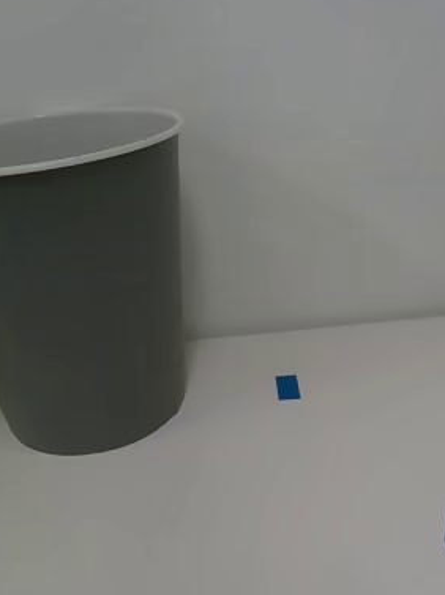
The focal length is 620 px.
[INFO] distance camera to the spot at pixel (281, 580) (m): 0.354
[INFO] farther target (the gray bin at (63, 288), the spot at pixel (379, 160)): spot at pixel (379, 160)
[INFO] the spot at pixel (303, 351) vs the spot at pixel (40, 321) closest: spot at pixel (40, 321)
[INFO] the spot at pixel (153, 483) vs the spot at pixel (308, 104) nearer camera: spot at pixel (153, 483)
[INFO] depth reading for the spot at pixel (434, 359) (m): 0.546
[INFO] spatial distance the gray bin at (63, 288) to the spot at pixel (379, 160) (m): 0.298
